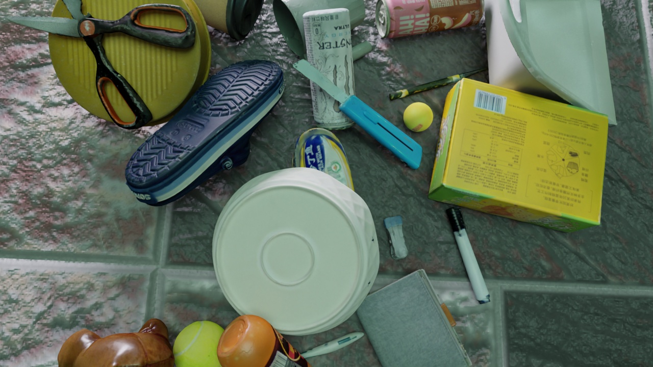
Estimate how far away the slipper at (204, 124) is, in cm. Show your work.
Opposite edges: (141, 202), (279, 66)
True span parallel to the image plane: about 24.0 cm
Span in the image = sqrt((279 - 141)^2 + (202 - 66)^2) = 194 px
Focal length: about 470 px
Distance = focal length * true span / span in the image = 470 * 24.0 / 194 = 58.1 cm
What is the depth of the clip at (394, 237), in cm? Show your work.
Opposite edges: (392, 216), (400, 259)
True span parallel to the image plane: about 5.7 cm
Span in the image = sqrt((400 - 392)^2 + (259 - 216)^2) = 44 px
Distance = focal length * true span / span in the image = 470 * 5.7 / 44 = 60.9 cm
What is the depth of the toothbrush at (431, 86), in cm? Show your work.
Opposite edges: (389, 97), (486, 69)
True span parallel to the image plane: about 14.7 cm
Span in the image = sqrt((486 - 389)^2 + (97 - 69)^2) = 101 px
Distance = focal length * true span / span in the image = 470 * 14.7 / 101 = 68.4 cm
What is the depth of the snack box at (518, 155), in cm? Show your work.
Opposite edges: (439, 135), (604, 173)
True span parallel to the image plane: about 22.8 cm
Span in the image = sqrt((604 - 439)^2 + (173 - 135)^2) = 169 px
Distance = focal length * true span / span in the image = 470 * 22.8 / 169 = 63.4 cm
